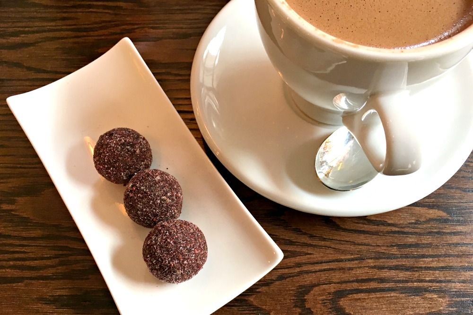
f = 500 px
Input: the silver spoon, width
Report lengths in meters. Tell me briefly.
Output: The width of the silver spoon is 0.028 meters.
Input: Work out how far the silver spoon is from the camera's viewpoint. Report lengths in meters. Use a full sentence.
Output: The estimated depth of the silver spoon from the camera is 0.240 meters.
Input: What's the round cocoa-dusted ball at (175, 251)'s width? Report lengths in meters. Use a full sentence.
Output: A gripper closing on the round cocoa-dusted ball at (175, 251) needs an opening of about 0.028 meters.
Input: From where the camera stands, is the round cocoa-dusted ball at (175, 251) or the cup handle closer? Use a full sentence.
Output: Depth-wise, of the round cocoa-dusted ball at (175, 251) and the cup handle, the nearer is the cup handle.
Input: Tell me how far it is between the cup handle at (393, 130) and the round cocoa-dusted ball at (175, 251). Report lengths in meters. Use a full sentence.
Output: A string stretched from the cup handle at (393, 130) to the round cocoa-dusted ball at (175, 251) would measure 0.107 meters.
